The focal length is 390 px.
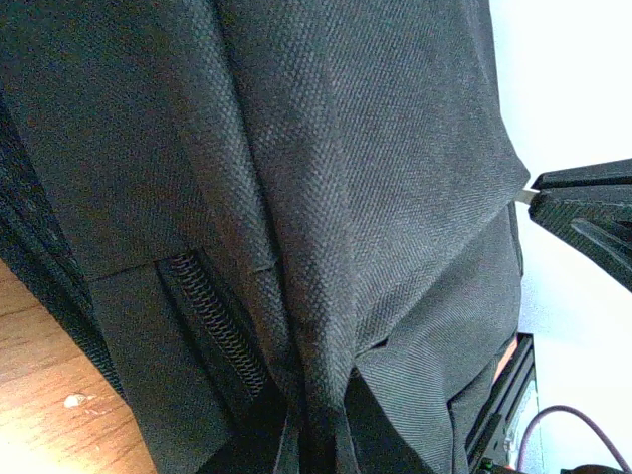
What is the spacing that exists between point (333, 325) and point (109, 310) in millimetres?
63

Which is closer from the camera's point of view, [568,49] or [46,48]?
[46,48]

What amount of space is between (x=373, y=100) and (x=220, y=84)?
0.049 meters

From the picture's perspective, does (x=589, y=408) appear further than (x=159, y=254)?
Yes

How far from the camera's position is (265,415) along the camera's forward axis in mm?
65

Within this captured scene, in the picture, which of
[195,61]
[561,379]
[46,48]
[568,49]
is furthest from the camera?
[561,379]

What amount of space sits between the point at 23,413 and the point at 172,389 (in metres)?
0.052

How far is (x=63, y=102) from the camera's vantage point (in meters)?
0.089

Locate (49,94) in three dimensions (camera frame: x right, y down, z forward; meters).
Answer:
(-0.061, -0.033, 0.089)

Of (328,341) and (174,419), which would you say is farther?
(174,419)

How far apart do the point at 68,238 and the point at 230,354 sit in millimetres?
51

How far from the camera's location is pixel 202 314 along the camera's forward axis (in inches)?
3.64

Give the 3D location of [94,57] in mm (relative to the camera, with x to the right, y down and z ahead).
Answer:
(-49, -40, 86)

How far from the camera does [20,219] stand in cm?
9.9

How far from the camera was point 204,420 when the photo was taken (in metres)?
0.099

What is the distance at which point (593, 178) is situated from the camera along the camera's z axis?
154mm

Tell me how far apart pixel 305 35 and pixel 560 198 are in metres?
0.133

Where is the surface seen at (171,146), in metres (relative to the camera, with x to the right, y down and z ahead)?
(-0.032, -0.020, 0.088)

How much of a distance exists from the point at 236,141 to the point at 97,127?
46mm

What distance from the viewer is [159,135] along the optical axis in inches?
3.46

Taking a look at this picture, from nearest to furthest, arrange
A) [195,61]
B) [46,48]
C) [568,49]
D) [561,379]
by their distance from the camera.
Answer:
[195,61] → [46,48] → [568,49] → [561,379]

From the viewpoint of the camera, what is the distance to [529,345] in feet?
2.015

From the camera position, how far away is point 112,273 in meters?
0.098
